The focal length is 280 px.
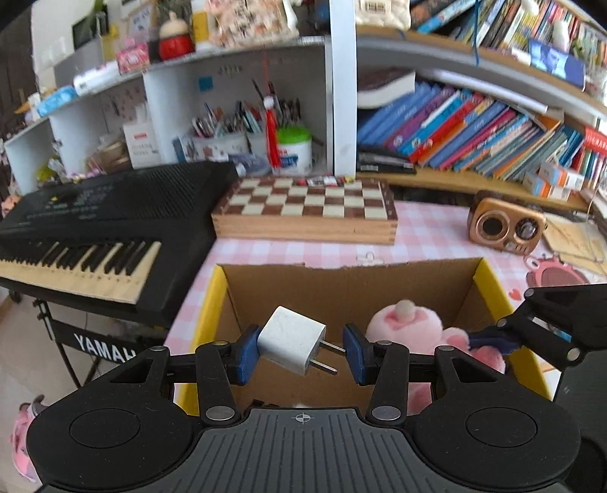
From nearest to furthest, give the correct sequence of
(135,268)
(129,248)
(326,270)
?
1. (326,270)
2. (135,268)
3. (129,248)

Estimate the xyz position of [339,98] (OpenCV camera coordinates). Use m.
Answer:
(0.059, -0.278, 0.421)

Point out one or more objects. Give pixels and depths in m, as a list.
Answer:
- small bronze radio (506, 224): 0.373 m
- open cardboard box (353, 280): 0.238 m
- folded chessboard (307, 206): 0.435 m
- desk (428, 235): 0.446 m
- white charger plug (291, 344): 0.133 m
- black keyboard (95, 228): 0.450 m

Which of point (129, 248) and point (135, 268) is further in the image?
point (129, 248)

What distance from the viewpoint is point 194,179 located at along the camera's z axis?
1.655ft

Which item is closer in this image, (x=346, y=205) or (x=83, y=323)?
(x=346, y=205)

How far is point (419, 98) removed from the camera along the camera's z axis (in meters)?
0.47

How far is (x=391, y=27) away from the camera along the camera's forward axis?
333mm

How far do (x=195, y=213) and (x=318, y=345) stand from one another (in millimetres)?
376

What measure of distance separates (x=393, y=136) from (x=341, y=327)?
44.0 centimetres

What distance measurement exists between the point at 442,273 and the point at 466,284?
36 mm

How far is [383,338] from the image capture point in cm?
17.2

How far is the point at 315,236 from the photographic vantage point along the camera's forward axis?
43.2cm

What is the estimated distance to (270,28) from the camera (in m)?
0.34

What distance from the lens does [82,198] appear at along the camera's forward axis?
517 millimetres

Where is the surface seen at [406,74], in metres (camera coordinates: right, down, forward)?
(0.189, -0.351, 0.420)

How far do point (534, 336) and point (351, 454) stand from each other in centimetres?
13.6

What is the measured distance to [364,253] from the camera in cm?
41.5
